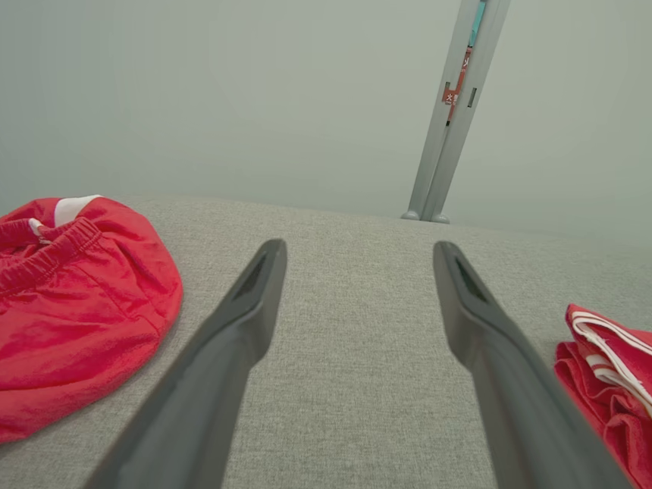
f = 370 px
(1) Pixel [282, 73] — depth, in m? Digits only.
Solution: 0.633
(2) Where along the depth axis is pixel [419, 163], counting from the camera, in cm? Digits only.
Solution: 71.8
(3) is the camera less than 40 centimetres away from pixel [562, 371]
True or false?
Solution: True
